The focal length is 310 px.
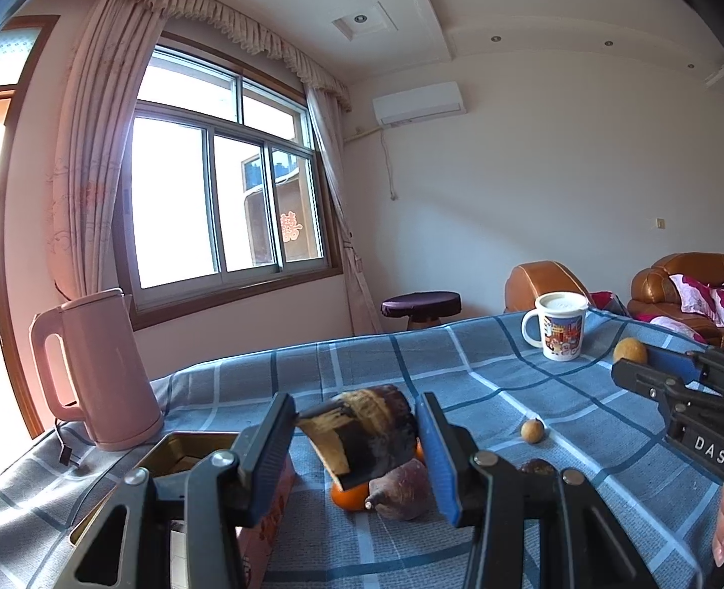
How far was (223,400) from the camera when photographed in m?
0.442

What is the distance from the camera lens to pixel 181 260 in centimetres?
130.4

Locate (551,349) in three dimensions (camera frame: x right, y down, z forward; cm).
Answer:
(32.4, 8.6, 44.4)

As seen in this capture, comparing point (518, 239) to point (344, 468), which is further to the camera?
point (518, 239)

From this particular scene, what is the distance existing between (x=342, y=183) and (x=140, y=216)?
1.704 metres

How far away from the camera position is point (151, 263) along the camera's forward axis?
3.738 ft

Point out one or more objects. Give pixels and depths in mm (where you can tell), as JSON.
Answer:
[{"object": "open pink tin", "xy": [183, 456], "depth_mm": 280}, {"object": "purple-brown sweet potato", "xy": [401, 491], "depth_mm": 184}, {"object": "orange", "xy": [348, 496]}, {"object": "pink kettle", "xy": [98, 371], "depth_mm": 303}]

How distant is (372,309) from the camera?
2.621 metres

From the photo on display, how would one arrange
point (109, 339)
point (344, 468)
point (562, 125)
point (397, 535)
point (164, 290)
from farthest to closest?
point (562, 125), point (164, 290), point (109, 339), point (397, 535), point (344, 468)

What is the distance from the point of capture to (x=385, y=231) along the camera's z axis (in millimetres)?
2718

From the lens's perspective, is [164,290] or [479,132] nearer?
[164,290]

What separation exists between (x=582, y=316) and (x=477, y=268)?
2.179 meters

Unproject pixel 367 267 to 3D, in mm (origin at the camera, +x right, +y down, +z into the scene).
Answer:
(46, -247, 2824)

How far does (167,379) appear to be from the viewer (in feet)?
1.558

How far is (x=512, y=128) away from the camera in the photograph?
2120 mm

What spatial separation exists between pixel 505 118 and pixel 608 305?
5.895 feet

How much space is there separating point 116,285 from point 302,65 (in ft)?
6.788

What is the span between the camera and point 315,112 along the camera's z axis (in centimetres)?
217.3
